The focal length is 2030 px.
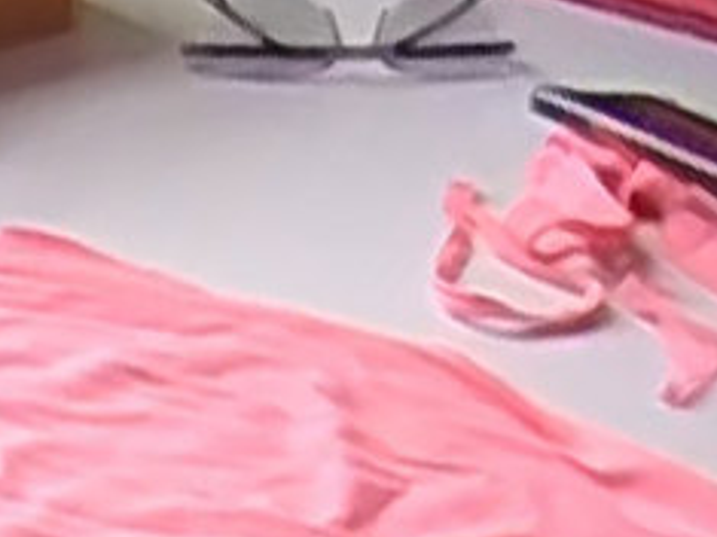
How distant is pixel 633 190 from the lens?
70.8cm

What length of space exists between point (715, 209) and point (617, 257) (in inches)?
1.76

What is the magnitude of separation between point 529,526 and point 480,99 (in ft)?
0.894

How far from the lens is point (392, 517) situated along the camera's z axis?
20.78 inches

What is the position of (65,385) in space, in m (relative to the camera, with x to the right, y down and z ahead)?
(-0.082, 0.033, 0.566)

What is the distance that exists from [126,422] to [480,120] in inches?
10.32

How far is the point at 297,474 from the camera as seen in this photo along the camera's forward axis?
1.751ft

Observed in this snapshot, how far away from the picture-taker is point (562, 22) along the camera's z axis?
3.062ft

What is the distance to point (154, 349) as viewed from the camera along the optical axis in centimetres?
59.0

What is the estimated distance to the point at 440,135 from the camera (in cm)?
78.8

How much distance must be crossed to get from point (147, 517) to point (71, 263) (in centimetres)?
14.7

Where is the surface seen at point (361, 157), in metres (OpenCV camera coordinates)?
(0.001, -0.045, 0.822)

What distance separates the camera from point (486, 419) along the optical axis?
57.5cm

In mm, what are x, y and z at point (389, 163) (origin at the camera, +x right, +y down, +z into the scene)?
(12, -42, 816)

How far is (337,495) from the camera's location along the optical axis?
1.725 feet

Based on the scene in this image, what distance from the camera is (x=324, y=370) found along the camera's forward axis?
0.593m

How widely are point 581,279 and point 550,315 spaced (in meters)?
0.033

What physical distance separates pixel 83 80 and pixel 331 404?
0.339 m
